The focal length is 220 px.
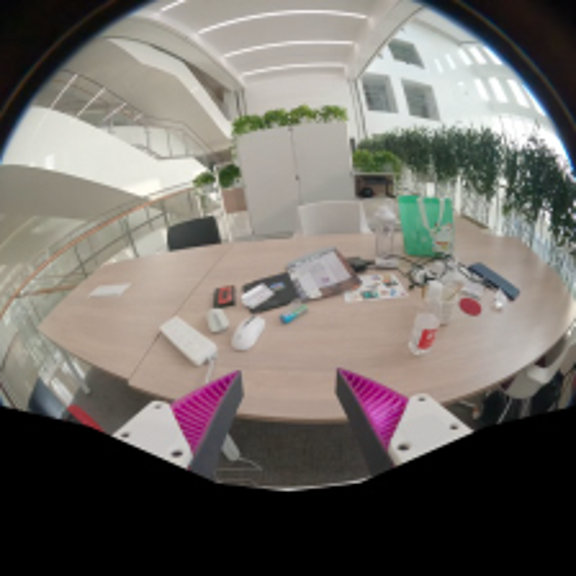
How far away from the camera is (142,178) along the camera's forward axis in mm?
2829

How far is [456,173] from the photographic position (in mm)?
2279

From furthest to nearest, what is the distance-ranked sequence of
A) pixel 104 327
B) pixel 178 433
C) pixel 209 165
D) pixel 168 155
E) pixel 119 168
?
pixel 209 165 → pixel 168 155 → pixel 119 168 → pixel 104 327 → pixel 178 433

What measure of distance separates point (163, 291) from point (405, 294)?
930 millimetres

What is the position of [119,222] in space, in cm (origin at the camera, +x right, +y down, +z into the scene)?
(-269.2, -101.9, 267.4)

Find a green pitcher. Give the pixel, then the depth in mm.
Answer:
(420, 225), 823 mm

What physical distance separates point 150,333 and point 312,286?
1.829 feet

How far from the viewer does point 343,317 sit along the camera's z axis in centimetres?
59.7

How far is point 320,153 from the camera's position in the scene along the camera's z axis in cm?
260.5

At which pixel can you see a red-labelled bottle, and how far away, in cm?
(430, 320), 38.7 cm

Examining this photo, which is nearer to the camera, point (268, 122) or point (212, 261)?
point (212, 261)

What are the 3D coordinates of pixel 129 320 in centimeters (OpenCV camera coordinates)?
(-60.6, 12.7, 68.7)

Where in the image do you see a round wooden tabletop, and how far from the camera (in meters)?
[155, 289], 0.878 meters

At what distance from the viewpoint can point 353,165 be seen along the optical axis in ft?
8.972

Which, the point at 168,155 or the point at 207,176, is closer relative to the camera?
the point at 207,176

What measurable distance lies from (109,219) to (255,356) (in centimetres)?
343.9

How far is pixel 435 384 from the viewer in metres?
0.359

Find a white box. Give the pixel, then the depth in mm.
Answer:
(189, 338), 543 mm

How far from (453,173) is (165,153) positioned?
521.5 centimetres

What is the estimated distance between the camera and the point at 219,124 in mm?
4528

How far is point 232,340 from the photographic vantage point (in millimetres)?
532
